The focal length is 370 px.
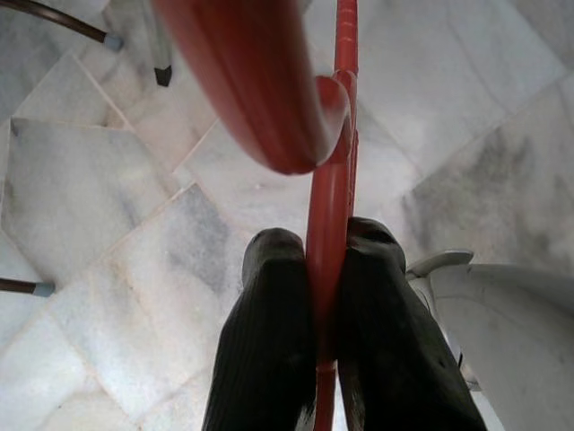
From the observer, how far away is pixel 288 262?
2.84 inches

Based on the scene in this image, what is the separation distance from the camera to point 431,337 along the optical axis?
6.0 cm

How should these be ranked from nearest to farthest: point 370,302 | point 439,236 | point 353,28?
point 370,302
point 353,28
point 439,236

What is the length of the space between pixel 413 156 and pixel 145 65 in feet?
1.709

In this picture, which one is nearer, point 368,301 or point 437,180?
point 368,301

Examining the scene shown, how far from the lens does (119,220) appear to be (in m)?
0.675

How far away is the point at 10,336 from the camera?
68.6cm

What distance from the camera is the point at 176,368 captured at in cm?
66.0

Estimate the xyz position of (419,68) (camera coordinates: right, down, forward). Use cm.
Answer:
(22.9, -26.1, 65.0)

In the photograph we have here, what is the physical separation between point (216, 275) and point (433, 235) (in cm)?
39.0

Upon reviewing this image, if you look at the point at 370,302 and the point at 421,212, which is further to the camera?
the point at 421,212

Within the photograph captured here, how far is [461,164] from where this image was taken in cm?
63.8

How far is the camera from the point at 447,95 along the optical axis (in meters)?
0.645

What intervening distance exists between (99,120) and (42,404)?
541 millimetres

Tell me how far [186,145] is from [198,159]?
0.034 m

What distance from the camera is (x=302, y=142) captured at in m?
0.074

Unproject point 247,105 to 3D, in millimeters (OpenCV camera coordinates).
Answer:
(-8, -19, 65)

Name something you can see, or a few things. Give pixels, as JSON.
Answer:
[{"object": "red hanger", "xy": [330, 193]}]
